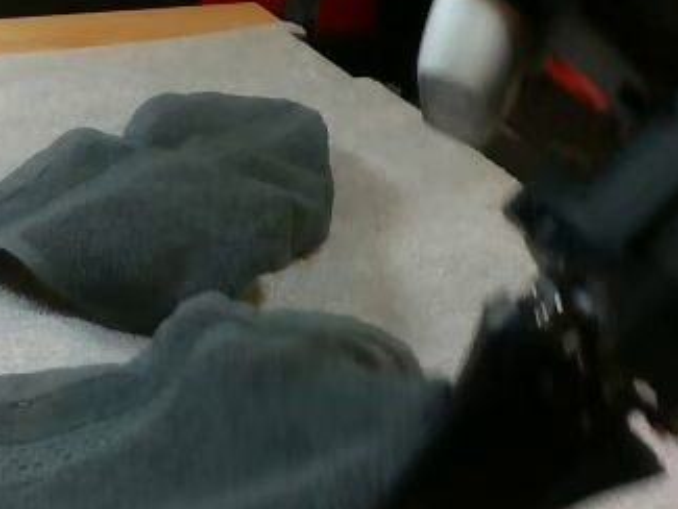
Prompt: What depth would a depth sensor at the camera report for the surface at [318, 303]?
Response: 65.1 cm

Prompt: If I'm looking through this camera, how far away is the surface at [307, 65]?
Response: 92.5 cm

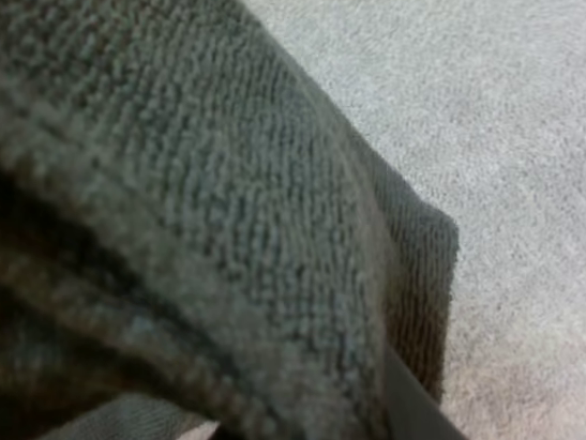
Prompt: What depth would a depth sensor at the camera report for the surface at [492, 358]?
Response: 27.8 cm

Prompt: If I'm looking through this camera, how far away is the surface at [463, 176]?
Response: 26.9 cm

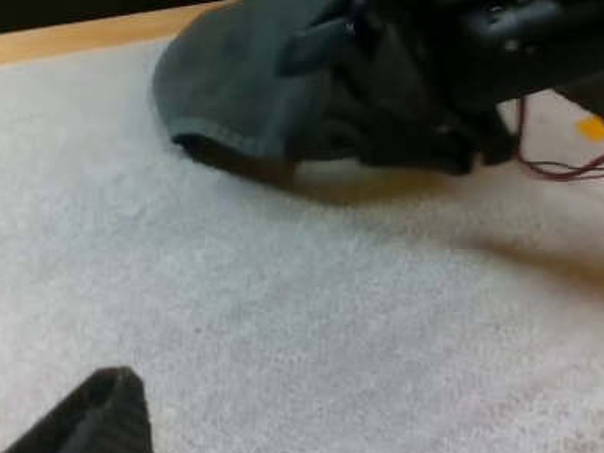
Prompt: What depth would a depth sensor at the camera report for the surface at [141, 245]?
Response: 58.3 cm

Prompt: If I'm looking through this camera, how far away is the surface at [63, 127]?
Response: 68.5 cm

